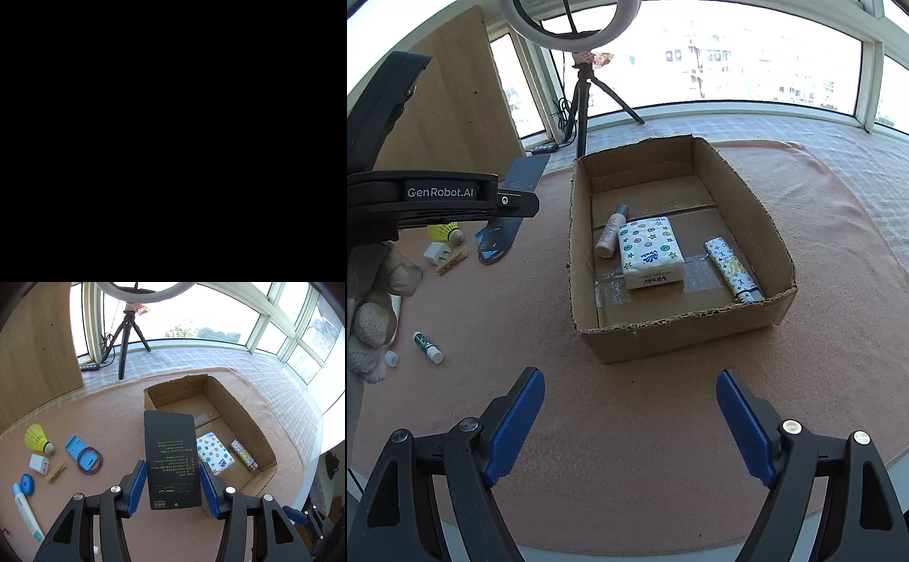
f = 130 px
Find the real distance, not the image one, between point (x=253, y=363) and the flat black pack at (x=172, y=454). (in cm) Answer in a sentence.
Answer:
The estimated distance from the flat black pack at (x=172, y=454) to point (x=253, y=363) is 75.9 cm.
Find the real distance, not the image one, between the tripod at (x=125, y=344) and point (x=135, y=530). (in cm) Answer in a sentence.
Answer:
The estimated distance from point (x=135, y=530) to the tripod at (x=125, y=344) is 41.0 cm.
Find the real distance, not the image one, between point (x=274, y=386) and point (x=170, y=466). (in cm) Tell me briefly.
Answer:
The estimated distance from point (x=170, y=466) to point (x=274, y=386) is 69.0 cm.
Find the real distance, not the image one, between point (x=191, y=421) and point (x=278, y=472). (in cm) Tell me briefly.
Answer:
The estimated distance from point (x=278, y=472) to point (x=191, y=421) is 31.4 cm.
The flat black pack at (x=172, y=454) is how far from the camera (cm)? Answer in a sentence.
Answer:
Seen from the camera, the flat black pack at (x=172, y=454) lies at a depth of 11.9 cm.
Which has the lower depth value, the tripod at (x=125, y=344) or point (x=197, y=518)? Answer in a sentence.
Answer:
Comparing the tripod at (x=125, y=344) with point (x=197, y=518), the nearer to the camera is point (x=197, y=518).
